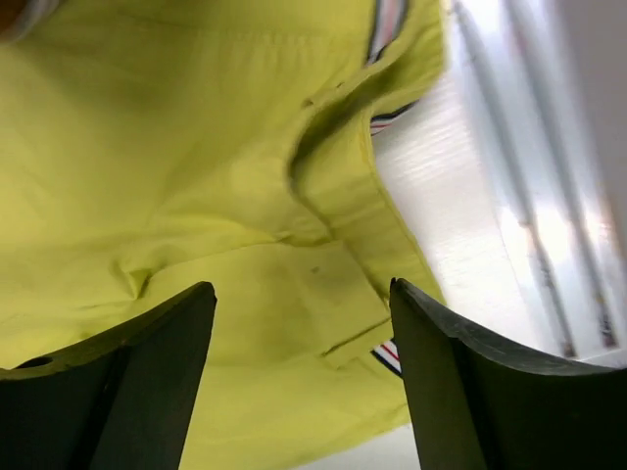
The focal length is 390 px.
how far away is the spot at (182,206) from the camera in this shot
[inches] 10.2
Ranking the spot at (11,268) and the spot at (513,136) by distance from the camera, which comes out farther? spot at (11,268)
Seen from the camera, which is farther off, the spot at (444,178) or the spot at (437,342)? spot at (444,178)
